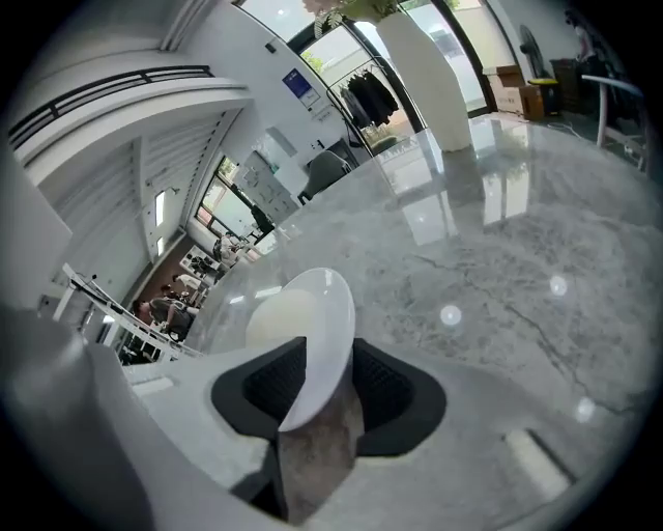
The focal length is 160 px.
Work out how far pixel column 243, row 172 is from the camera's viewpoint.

Around 2.61m.

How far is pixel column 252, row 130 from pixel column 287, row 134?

Around 0.76m.

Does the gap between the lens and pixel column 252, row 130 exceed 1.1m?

Yes.

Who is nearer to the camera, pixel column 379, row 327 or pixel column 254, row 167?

Pixel column 379, row 327.

